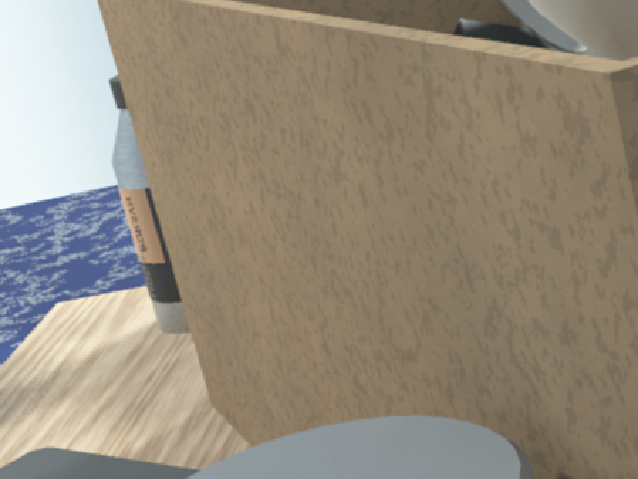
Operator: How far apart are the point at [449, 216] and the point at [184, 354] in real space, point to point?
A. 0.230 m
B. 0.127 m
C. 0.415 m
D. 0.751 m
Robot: C
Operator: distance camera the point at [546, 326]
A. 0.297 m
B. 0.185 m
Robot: A
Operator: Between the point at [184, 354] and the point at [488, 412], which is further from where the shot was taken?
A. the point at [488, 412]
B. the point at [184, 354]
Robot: B
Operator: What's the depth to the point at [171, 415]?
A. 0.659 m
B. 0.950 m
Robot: A
